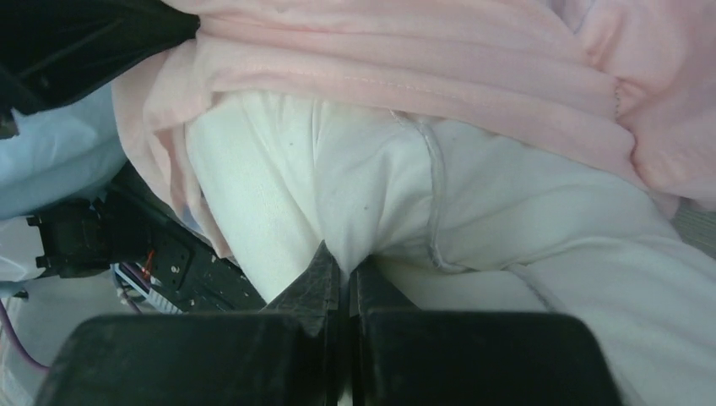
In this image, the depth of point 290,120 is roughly 5.7in.
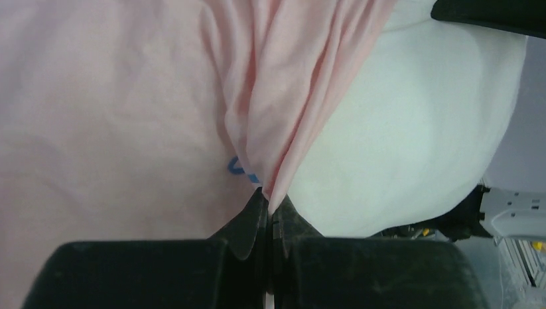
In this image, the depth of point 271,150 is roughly 5.3in.
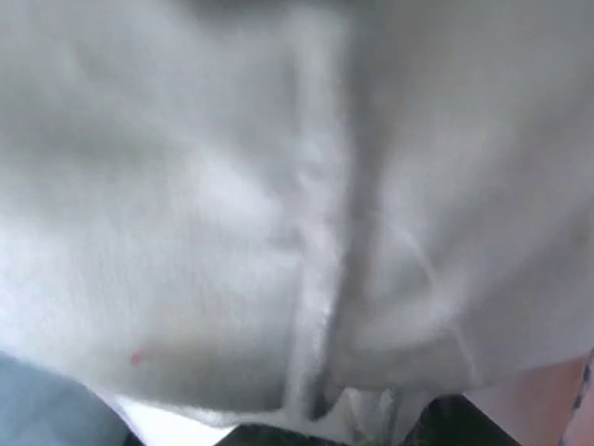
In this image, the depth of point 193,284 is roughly 3.4in.
